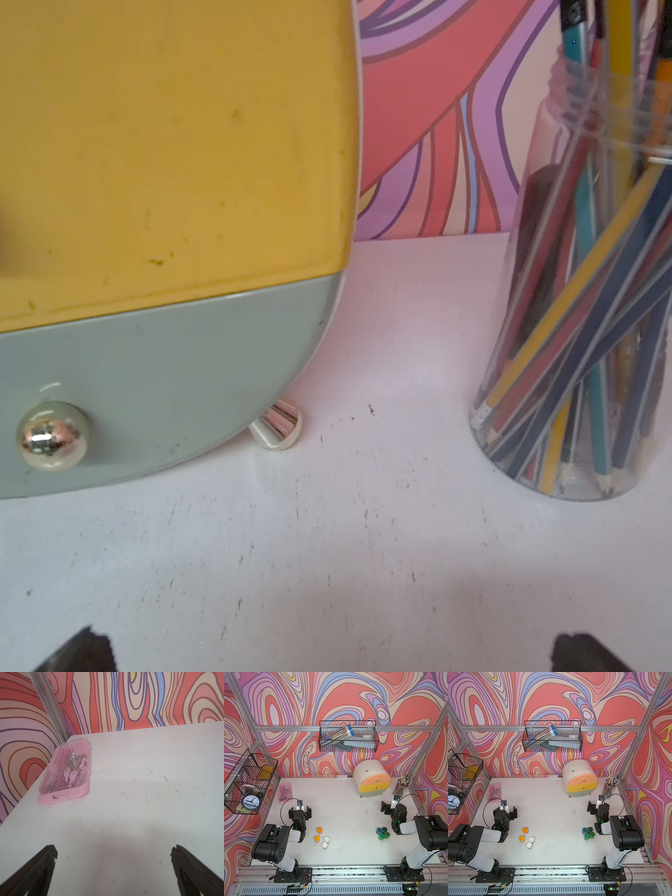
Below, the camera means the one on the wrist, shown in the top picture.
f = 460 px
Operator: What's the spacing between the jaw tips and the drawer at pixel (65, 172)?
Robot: The fingertips are 12.9 cm from the drawer at pixel (65, 172).
